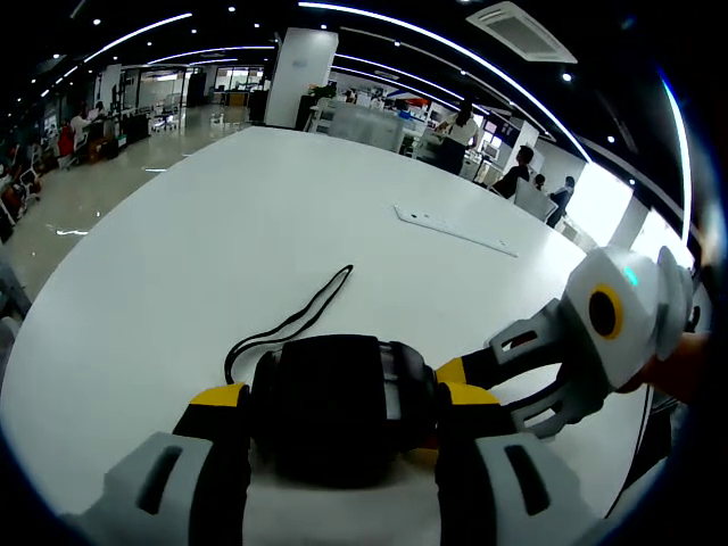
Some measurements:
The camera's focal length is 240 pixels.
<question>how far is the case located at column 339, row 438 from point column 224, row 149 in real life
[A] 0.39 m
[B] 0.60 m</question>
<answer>B</answer>
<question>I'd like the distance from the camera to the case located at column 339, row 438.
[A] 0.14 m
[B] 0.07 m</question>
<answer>B</answer>
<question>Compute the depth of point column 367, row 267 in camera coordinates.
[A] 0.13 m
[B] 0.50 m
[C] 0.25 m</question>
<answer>C</answer>
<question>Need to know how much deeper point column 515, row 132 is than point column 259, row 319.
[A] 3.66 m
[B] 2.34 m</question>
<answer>B</answer>
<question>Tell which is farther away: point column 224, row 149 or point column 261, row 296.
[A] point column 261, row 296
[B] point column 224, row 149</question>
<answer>B</answer>
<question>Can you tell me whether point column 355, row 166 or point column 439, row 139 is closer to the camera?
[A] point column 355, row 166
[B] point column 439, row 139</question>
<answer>A</answer>
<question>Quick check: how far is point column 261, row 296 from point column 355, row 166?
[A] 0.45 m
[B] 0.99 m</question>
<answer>A</answer>
